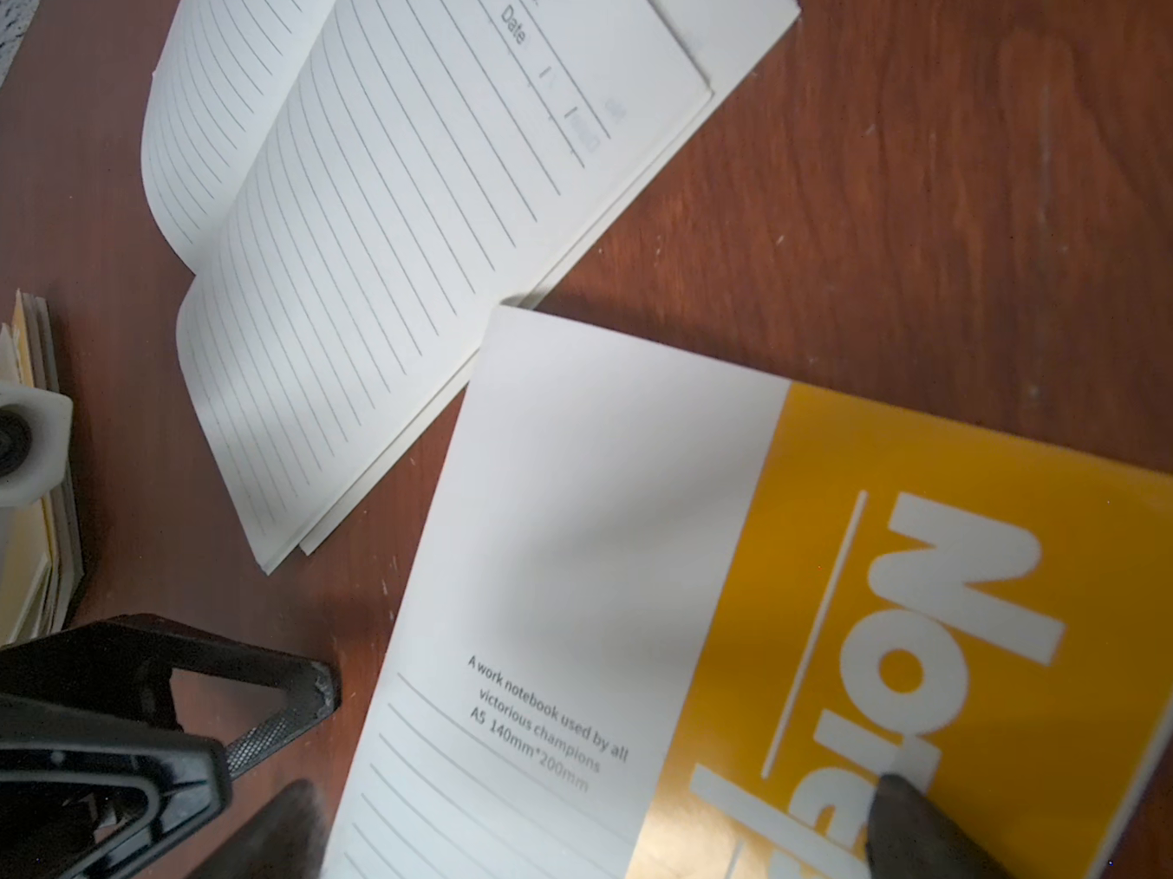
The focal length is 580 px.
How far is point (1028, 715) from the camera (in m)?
0.085
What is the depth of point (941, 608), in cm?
9.1
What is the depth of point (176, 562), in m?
0.266
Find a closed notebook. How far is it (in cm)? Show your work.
Pixel: (608, 528)
Endpoints: (387, 654), (1115, 842)
Span in pixels = √((1115 - 387)² + (842 - 654)²) = 752 px
Real span ≈ 15.9 cm
Depth = focal length × real span / span in pixels = 580 × 15.9 / 752 = 12.3 cm
